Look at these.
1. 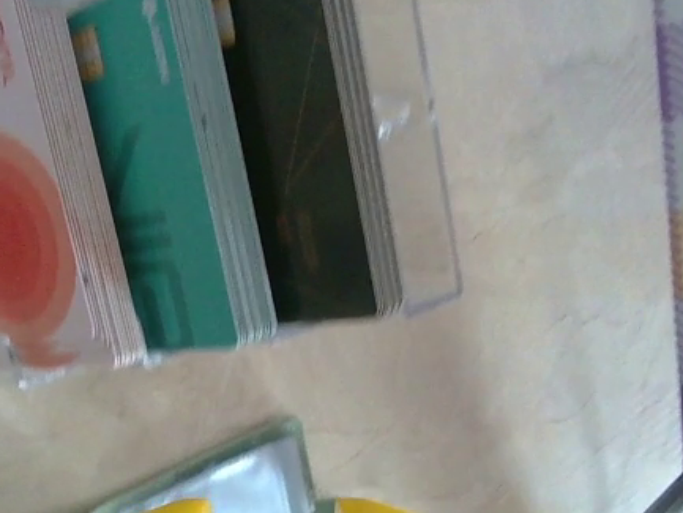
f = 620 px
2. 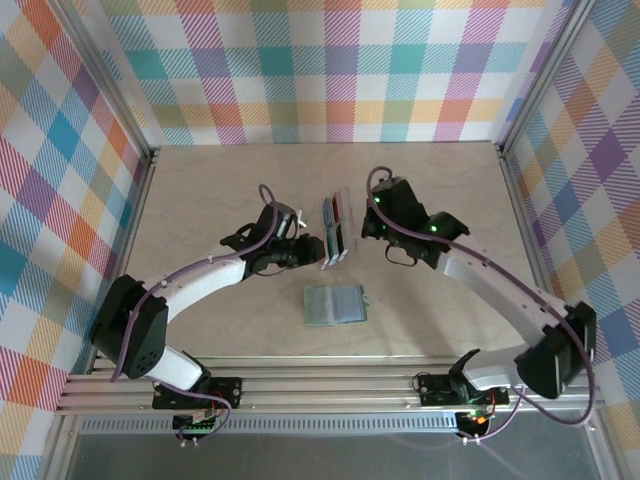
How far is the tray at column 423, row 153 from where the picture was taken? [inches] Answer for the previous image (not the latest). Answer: 12.9 in
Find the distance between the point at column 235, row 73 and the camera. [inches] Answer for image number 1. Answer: 5.9 in
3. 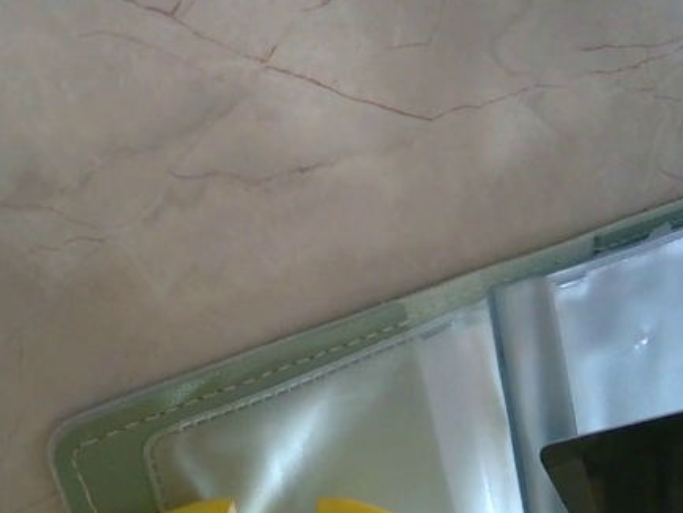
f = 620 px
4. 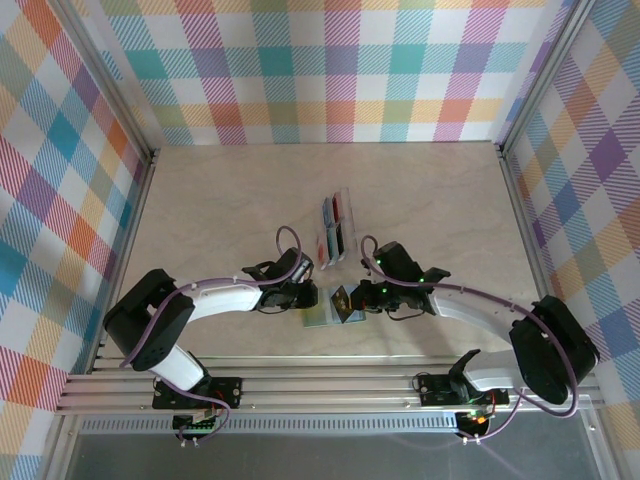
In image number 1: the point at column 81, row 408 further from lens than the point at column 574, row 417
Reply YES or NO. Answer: NO
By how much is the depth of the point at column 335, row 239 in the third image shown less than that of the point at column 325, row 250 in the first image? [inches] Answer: 1.9 in
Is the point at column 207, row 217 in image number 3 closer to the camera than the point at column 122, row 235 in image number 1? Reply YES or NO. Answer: YES
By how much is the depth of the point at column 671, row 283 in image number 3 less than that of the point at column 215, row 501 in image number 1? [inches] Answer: 3.0 in
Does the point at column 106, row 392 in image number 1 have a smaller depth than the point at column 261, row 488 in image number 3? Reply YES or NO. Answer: NO
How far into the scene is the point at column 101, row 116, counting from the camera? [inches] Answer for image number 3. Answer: 3.2 in
